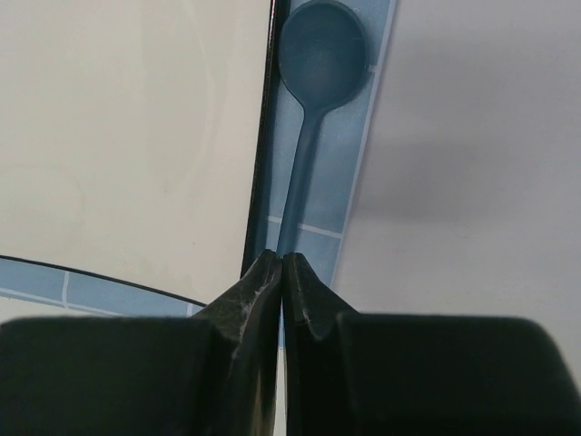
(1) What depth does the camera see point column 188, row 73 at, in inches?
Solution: 6.4 in.
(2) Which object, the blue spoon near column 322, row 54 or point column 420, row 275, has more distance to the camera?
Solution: Point column 420, row 275.
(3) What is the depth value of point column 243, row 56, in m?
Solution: 0.157 m.
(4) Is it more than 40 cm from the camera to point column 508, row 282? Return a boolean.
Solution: False
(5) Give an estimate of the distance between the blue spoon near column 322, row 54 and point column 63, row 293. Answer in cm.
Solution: 21.4 cm.
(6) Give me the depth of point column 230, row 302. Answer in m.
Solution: 0.091 m.
